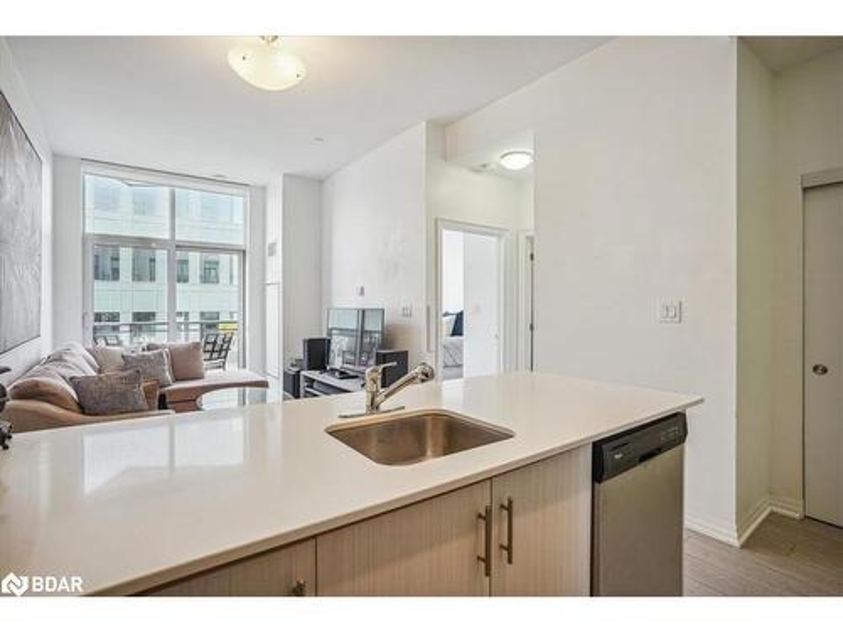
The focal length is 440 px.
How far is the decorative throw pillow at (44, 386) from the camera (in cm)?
238.1
